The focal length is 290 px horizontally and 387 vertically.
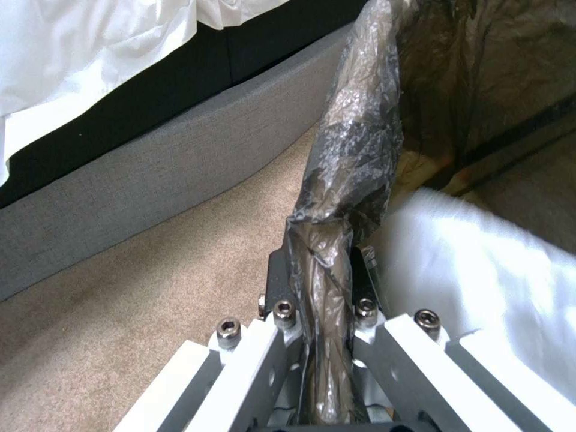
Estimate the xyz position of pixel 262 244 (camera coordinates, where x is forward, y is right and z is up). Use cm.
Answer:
(55.9, -4.7, -3.7)

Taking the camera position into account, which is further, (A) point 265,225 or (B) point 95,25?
(A) point 265,225

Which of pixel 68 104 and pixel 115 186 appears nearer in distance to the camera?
pixel 68 104

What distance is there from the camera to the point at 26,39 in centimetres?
28.7

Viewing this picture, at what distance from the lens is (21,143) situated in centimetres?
29.2

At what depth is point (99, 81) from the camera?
339 millimetres

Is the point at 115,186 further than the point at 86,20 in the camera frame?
Yes

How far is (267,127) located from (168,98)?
21.1 centimetres

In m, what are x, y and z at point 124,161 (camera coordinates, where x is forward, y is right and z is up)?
(0.467, -0.262, 0.069)

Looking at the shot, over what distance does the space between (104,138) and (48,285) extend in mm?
243

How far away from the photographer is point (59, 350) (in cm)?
44.4

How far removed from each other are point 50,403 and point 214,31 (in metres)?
0.469

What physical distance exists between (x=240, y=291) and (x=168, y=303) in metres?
0.121

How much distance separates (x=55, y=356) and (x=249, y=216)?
1.171ft

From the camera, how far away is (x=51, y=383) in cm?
41.8

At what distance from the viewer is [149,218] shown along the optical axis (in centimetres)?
55.8

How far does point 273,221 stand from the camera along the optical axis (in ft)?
1.937

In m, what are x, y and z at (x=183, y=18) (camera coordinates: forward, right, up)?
(0.367, -0.132, 0.190)

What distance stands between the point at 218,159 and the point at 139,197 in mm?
151

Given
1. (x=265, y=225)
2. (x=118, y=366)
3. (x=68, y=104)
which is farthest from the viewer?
(x=265, y=225)

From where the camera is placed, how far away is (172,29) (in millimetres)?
369

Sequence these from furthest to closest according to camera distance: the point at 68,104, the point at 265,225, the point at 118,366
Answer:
the point at 265,225 > the point at 118,366 > the point at 68,104

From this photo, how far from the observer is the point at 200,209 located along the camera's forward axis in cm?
60.6
